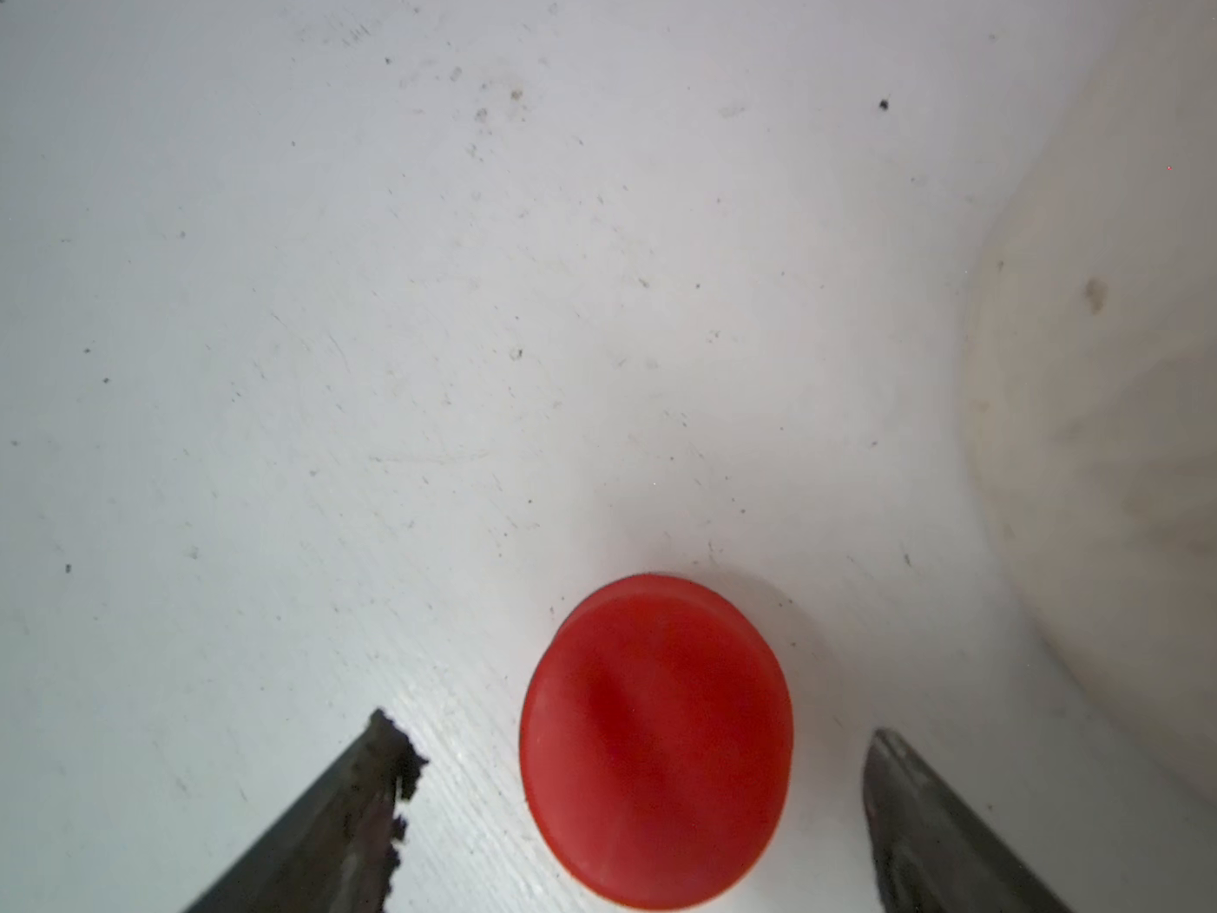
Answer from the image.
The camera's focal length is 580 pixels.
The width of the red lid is 2.5 inches.
